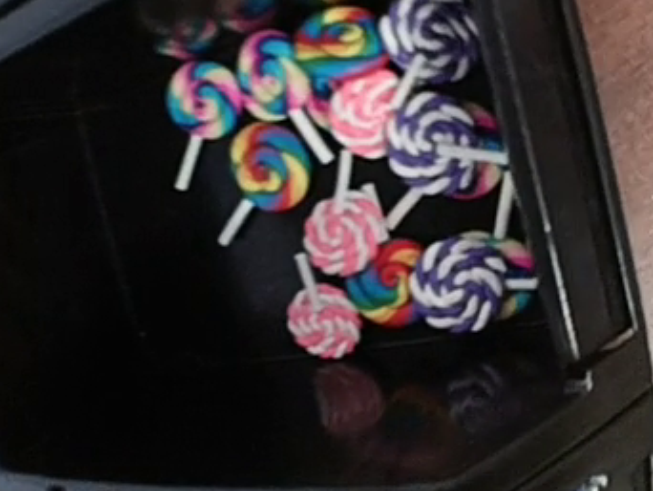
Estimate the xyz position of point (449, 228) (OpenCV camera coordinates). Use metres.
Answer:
(0.034, -0.005, 0.174)

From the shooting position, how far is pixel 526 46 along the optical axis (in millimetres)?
119

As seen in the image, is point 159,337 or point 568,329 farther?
point 159,337

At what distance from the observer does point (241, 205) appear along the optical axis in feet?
0.630

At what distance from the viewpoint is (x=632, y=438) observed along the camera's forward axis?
0.434 ft

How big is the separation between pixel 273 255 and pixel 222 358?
0.143 feet

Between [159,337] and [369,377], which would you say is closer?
[369,377]

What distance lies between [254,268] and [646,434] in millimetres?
124

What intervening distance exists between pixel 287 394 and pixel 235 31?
0.338ft

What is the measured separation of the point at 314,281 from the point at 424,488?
0.087 m

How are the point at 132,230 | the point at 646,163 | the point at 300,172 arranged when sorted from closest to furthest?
the point at 646,163 < the point at 300,172 < the point at 132,230

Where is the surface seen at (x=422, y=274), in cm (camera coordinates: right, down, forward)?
(2.5, 0.8, 16.8)

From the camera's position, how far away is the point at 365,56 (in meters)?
0.157

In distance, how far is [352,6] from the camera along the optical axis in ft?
0.542

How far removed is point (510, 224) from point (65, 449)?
0.457 ft

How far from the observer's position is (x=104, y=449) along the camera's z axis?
0.535ft

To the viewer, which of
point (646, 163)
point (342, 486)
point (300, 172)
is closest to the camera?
point (342, 486)

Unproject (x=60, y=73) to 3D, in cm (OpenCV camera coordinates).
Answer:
(-9.4, -5.8, 20.6)

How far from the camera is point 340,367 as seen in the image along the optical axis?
18.3 cm

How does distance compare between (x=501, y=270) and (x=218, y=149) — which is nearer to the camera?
(x=501, y=270)

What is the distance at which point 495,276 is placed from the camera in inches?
6.34

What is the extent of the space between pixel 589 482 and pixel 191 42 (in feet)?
0.521

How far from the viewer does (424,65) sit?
156 mm
